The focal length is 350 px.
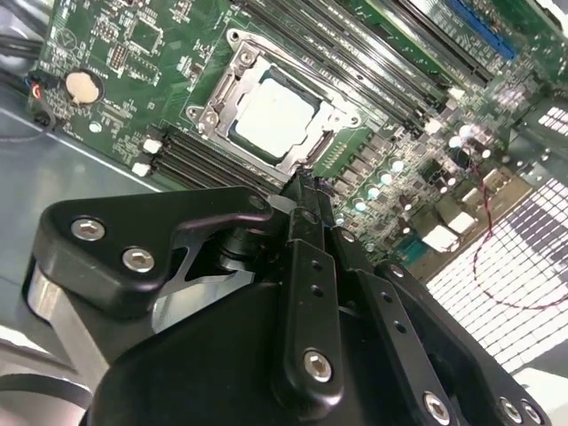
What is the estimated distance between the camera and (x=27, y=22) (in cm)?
21.9

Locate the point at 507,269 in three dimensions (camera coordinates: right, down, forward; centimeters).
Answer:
(14.1, 3.6, 21.9)

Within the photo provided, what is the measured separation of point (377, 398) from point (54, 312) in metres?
0.07

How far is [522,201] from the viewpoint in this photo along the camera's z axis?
0.23m

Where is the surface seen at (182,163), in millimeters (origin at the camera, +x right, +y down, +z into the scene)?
(-72, -34, 253)

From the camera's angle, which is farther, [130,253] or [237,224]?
[237,224]

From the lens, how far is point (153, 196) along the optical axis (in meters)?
0.09

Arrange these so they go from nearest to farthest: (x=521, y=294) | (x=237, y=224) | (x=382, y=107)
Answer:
1. (x=237, y=224)
2. (x=521, y=294)
3. (x=382, y=107)

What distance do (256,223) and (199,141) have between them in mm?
158

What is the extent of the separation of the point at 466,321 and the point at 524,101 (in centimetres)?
15.1

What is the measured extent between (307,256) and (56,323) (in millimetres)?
58

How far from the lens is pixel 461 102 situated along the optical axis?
0.23 m

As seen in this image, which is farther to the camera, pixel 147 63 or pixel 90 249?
pixel 147 63

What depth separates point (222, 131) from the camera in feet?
0.78

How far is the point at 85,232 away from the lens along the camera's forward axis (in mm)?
69

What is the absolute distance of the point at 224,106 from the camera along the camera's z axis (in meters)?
0.23

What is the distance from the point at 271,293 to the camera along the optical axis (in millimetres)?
84

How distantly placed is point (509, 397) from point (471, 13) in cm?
20.7

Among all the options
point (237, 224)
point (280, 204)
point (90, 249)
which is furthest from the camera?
point (280, 204)

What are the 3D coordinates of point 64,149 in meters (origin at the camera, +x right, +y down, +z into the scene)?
(-0.147, -0.042, 0.235)

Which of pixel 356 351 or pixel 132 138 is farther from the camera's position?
pixel 132 138

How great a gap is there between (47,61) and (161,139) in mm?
83

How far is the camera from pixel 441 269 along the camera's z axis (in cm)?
26.5
